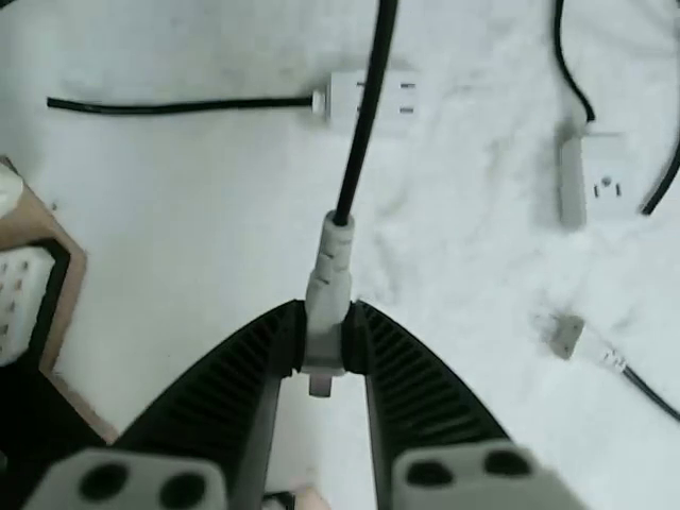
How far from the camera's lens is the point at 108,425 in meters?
0.25

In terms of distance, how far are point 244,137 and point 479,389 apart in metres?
0.18

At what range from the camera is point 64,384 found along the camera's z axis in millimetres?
245

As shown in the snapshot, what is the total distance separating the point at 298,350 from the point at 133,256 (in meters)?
0.15

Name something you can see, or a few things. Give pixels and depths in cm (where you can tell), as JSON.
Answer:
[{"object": "white outlet socket", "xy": [388, 101]}, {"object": "white two-prong plug", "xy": [327, 288], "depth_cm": 13.0}, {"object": "loose plug", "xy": [574, 338], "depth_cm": 25.1}]

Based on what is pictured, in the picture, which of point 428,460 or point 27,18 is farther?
point 27,18

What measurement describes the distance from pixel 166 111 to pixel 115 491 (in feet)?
0.70

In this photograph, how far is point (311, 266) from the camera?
25.4cm

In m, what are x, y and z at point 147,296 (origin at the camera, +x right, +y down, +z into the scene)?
(-0.096, 0.025, 0.248)

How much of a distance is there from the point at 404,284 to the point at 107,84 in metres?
0.18

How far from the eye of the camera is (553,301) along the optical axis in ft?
0.85

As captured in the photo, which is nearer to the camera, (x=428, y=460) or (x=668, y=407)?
(x=428, y=460)

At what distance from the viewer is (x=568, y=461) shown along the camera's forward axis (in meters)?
0.26

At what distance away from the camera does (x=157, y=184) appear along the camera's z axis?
24.9 centimetres

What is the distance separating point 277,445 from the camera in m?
0.25

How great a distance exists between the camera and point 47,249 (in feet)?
0.78

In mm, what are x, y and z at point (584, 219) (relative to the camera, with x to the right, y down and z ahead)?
(125, -14, 241)

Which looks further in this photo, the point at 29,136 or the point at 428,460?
the point at 29,136
